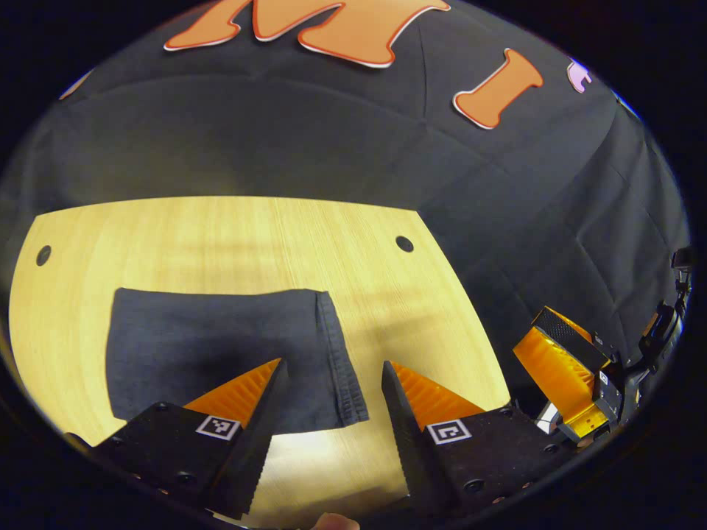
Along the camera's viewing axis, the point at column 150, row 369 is 191 millimeters out.
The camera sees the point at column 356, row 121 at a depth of 368 millimeters.
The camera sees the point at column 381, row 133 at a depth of 408 millimeters.
